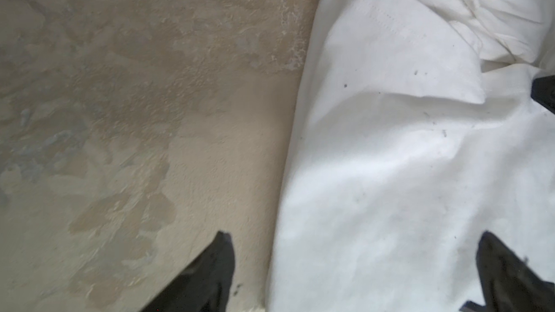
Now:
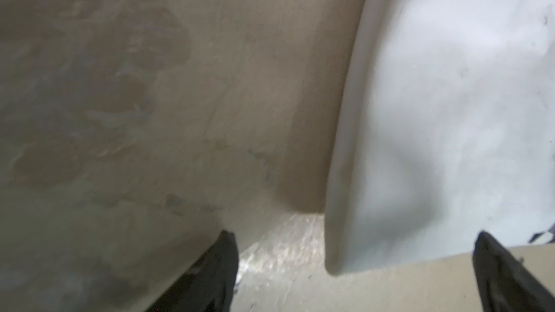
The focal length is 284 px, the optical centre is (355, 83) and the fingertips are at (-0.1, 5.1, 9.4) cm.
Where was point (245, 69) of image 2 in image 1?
[209, 218]
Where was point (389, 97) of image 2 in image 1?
[291, 232]
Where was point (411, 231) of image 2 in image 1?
out of view
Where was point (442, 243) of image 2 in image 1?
out of view
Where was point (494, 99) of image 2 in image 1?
[390, 213]
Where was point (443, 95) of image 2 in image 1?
[340, 220]
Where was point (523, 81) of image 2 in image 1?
[426, 189]
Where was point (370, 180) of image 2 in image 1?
[276, 296]
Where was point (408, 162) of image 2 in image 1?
[308, 277]
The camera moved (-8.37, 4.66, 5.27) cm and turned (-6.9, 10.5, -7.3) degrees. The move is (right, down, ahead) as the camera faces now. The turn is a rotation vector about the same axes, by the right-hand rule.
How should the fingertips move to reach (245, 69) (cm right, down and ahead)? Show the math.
Match in image 1: (209, 218)
Lens distortion: small
With the camera's turn undone = (209, 218) rotated by (6.9, -10.5, 7.3) degrees = (129, 168)
Shift in x = 129 - 245 = -116 px
Pixels from centre = 129 - 355 = -226 px
Depth = (focal length * move right - pixels from centre * move ahead) / shift = (284 * (-8.37) - (-226) * 5.27) / (-116) = (-2377.08 - (-1191.02)) / (-116) = -1186.06 / (-116) = 10.2 cm
Right of the camera = (x - centre x) * depth / focal length = (245 - 355) * 10.2 / 284 = -4.0 cm
Down from the camera = (y - centre y) * depth / focal length = (69 - 83) * 10.2 / 284 = -0.5 cm
Offset = (right, down, depth) - fingertips = (-4.0, -0.5, 10.2) - (-0.1, 5.1, 9.4) = (-3.9, -5.6, 0.8) cm
Between the fingers? no
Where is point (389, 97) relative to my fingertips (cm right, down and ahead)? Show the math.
Match in image 1: (291, 232)
Lens distortion: small
With the camera's turn undone = (291, 232) rotated by (6.9, -10.5, 7.3) degrees = (222, 186)
Shift in x = 222 - 389 = -167 px
Pixels from centre = 222 - 355 = -133 px
Depth = (focal length * move right - pixels from centre * move ahead) / shift = (284 * (-8.37) - (-133) * 5.27) / (-167) = (-2377.08 - (-700.91)) / (-167) = -1676.17 / (-167) = 10.0 cm
Right of the camera = (x - centre x) * depth / focal length = (389 - 355) * 10.0 / 284 = 1.2 cm
Down from the camera = (y - centre y) * depth / focal length = (97 - 83) * 10.0 / 284 = 0.5 cm
Offset = (right, down, depth) - fingertips = (1.2, 0.5, 10.0) - (-0.1, 5.1, 9.4) = (1.3, -4.6, 0.6) cm
Between the fingers? no
